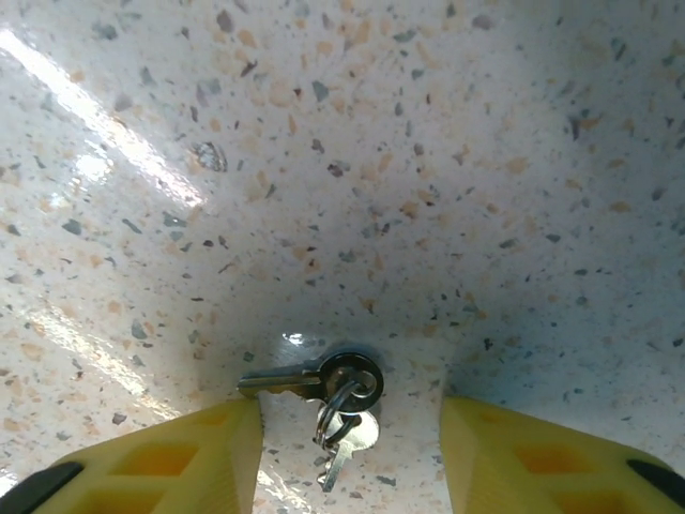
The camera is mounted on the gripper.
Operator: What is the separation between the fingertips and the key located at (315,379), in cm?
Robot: 1.4 cm.
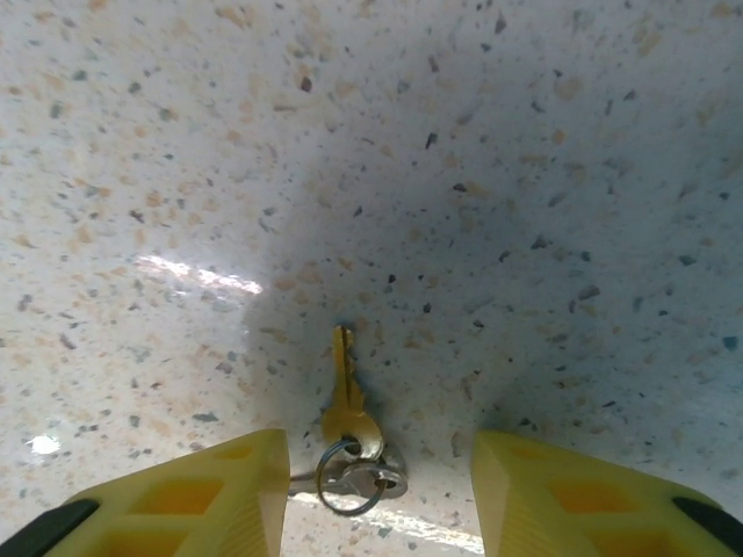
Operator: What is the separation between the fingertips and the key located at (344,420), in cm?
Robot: 1.0 cm.
